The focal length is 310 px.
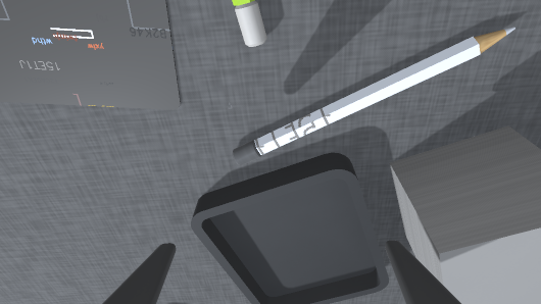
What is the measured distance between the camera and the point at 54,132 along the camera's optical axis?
0.138 metres

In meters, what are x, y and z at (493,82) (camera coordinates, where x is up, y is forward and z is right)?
(0.029, 0.122, 0.092)

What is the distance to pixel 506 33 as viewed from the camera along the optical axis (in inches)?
4.21

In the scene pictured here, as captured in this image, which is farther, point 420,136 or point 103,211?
point 103,211

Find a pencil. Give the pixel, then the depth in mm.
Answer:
(369, 95), 118 mm

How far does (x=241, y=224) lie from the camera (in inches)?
6.41

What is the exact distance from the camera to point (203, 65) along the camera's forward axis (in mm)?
122

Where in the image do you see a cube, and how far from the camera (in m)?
(503, 224), 0.096 m

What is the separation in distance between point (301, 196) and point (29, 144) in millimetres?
124

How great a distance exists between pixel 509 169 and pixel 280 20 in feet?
0.343

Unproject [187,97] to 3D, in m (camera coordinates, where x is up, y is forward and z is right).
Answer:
(0.022, 0.129, -0.034)

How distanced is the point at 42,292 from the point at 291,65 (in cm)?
21.0

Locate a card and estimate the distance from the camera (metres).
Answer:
[69, 43], 0.118 metres

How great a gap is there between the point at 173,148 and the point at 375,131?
0.091 meters

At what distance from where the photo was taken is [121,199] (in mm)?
158

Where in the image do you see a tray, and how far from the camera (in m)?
(294, 236), 0.167 m

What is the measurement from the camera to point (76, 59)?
121mm

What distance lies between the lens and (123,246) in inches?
6.96

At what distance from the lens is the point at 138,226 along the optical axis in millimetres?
168
